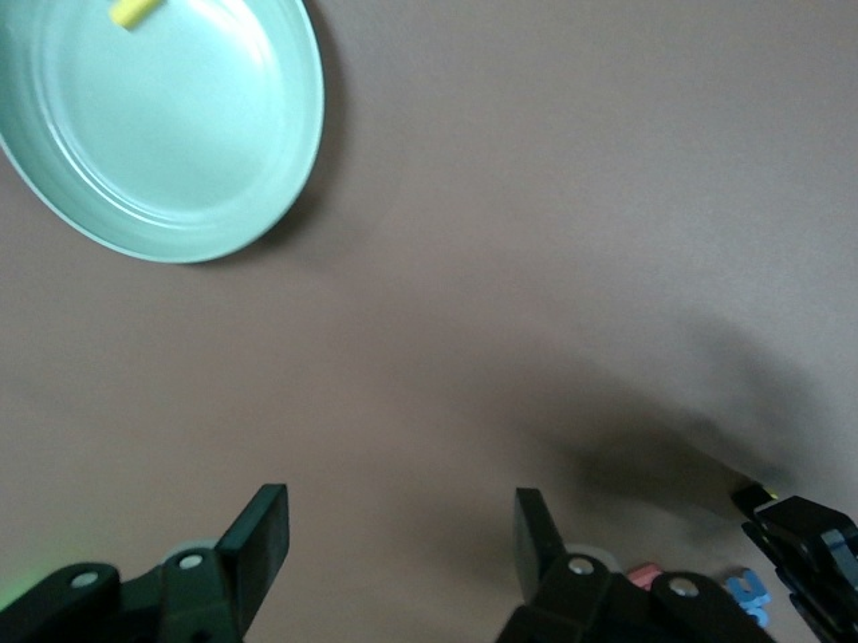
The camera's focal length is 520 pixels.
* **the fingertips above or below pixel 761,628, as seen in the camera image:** Above.
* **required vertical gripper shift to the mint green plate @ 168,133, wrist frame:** Up 0.167 m.
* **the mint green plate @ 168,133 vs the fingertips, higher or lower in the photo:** Higher.
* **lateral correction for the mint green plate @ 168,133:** Left.
